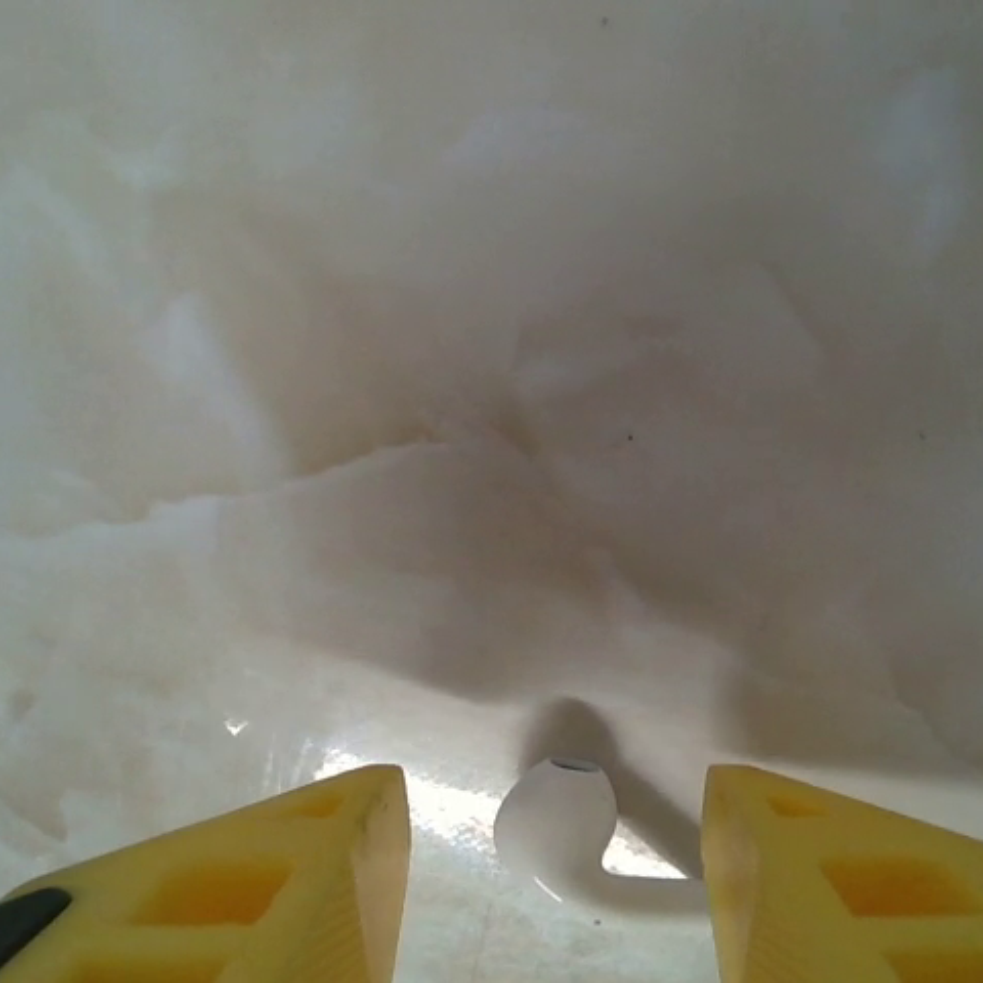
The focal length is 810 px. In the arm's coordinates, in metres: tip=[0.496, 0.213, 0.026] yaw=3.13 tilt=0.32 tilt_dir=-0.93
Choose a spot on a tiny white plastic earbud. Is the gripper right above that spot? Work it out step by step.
Tiny white plastic earbud: at (556, 826)
Spot straight below the gripper: (570, 762)
Error right in the image: about -0.002 m
Error up in the image: about -0.008 m
Image right, in the arm's axes = (cos(yaw), sin(yaw)) = (cos(3.13), sin(3.13)) = (-1.000, 0.012)
Image up, in the arm's axes = (-sin(yaw), cos(yaw)) = (-0.012, -1.000)
Move = error right * image right + error up * image up = -0.002 * (-1.000, 0.012) + (-0.008) * (-0.012, -1.000) = (0.002, 0.008) m
Target = tip + move = (0.496, 0.213) + (0.002, 0.008) = (0.498, 0.221) m
Distance to move = sqrt(0.002^2 + 0.008^2) = 0.008 m
Lined up (within 0.02 m)? 0.008 < 0.02, so yes
